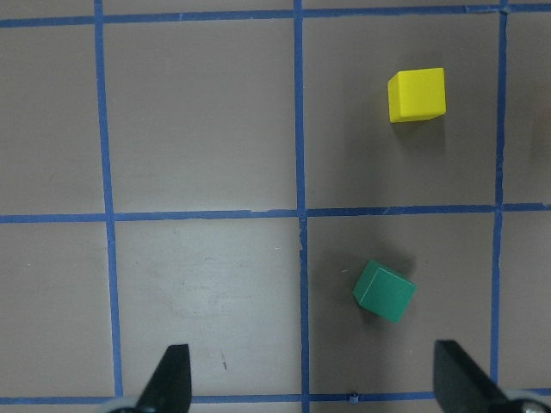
From where the picture was taken, point (x=160, y=310) is about 50.7 cm away.
From where the picture was taken, point (x=333, y=33) is about 47.7 cm away.
From where the picture was taken, point (x=127, y=377) is about 51.4 cm away.
